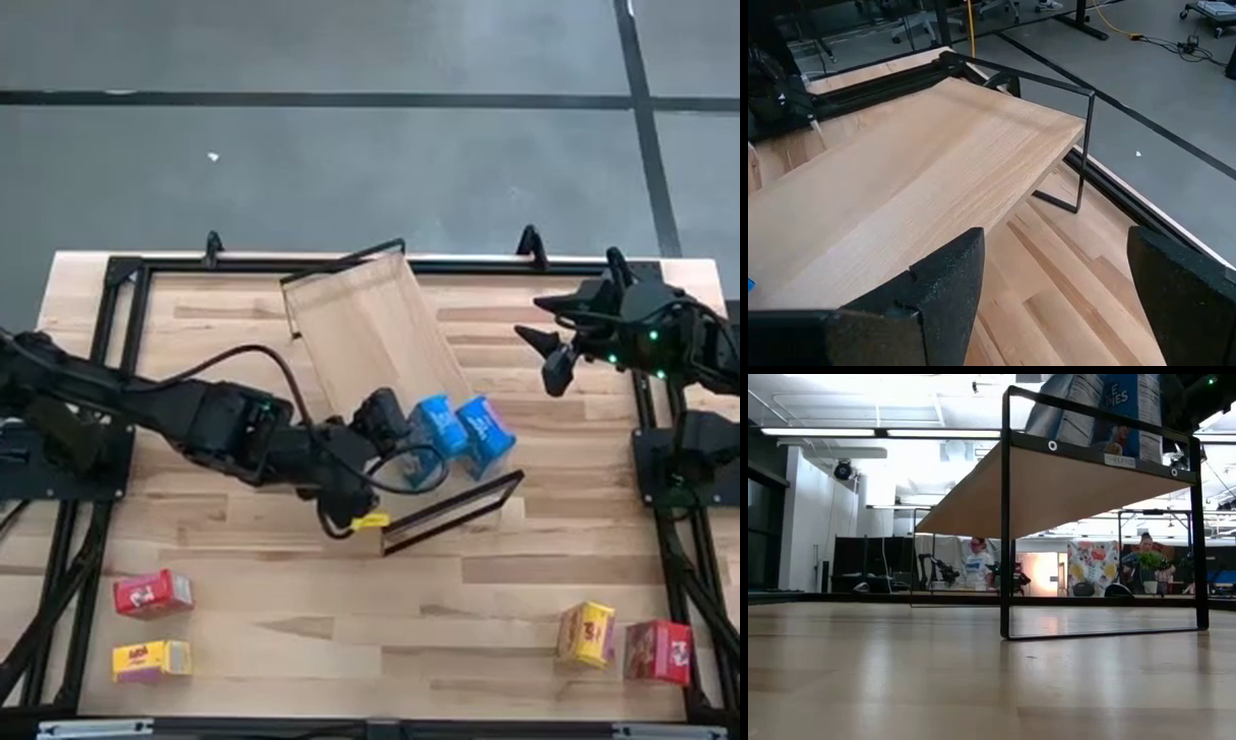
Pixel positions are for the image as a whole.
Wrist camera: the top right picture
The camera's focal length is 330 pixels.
(1) How far would my fingertips travel in a straight line to get to the shelf board @ (900, 163)?
Solution: Right now, the shelf board @ (900, 163) is 0.238 meters from the gripper tips.
